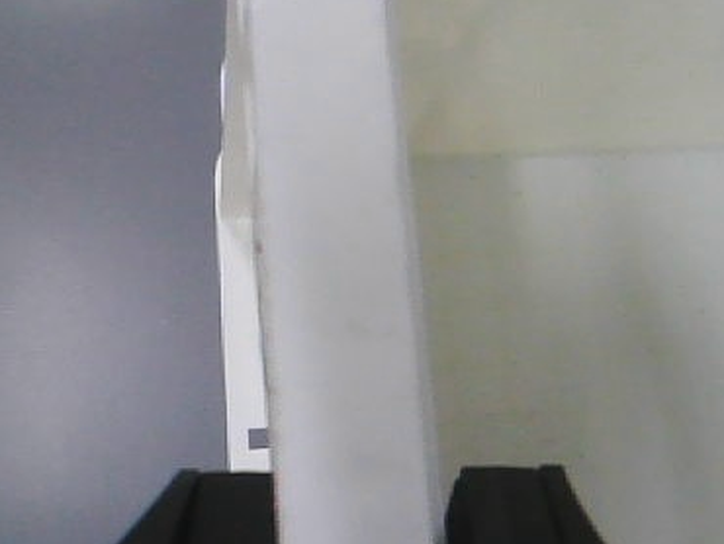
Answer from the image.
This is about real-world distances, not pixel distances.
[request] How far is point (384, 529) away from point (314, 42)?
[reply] 0.048 m
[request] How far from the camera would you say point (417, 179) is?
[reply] 0.364 m
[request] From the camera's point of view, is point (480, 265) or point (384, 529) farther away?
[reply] point (480, 265)
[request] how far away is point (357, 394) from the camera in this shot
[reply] 0.089 m
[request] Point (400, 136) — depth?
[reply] 0.095 m
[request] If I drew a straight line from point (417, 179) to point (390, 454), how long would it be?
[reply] 0.283 m
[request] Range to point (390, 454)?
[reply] 0.087 m
